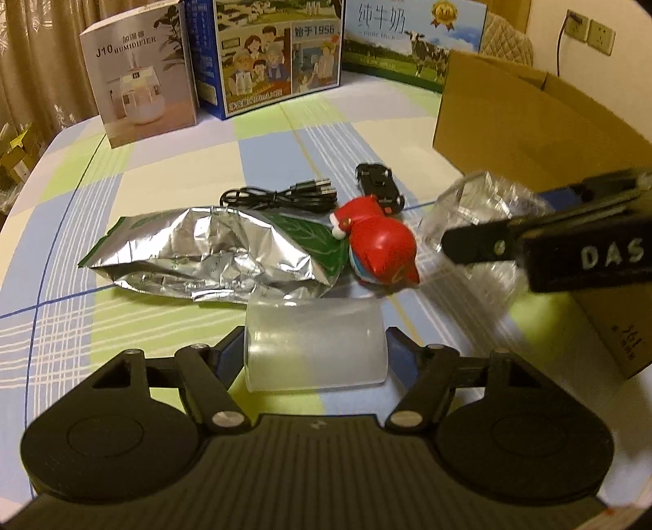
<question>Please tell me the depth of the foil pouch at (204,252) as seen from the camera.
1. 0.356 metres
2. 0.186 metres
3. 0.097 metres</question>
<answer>2</answer>
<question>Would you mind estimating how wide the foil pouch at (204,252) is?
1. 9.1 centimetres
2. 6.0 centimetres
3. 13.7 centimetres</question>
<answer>2</answer>
